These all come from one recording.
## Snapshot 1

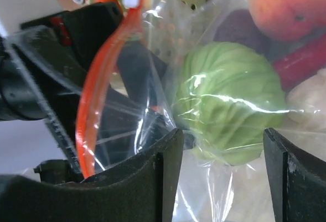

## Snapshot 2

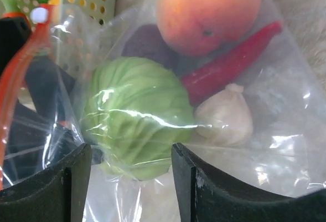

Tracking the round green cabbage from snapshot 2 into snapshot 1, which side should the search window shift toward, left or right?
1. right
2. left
1
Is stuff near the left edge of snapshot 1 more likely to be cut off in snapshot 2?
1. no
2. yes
2
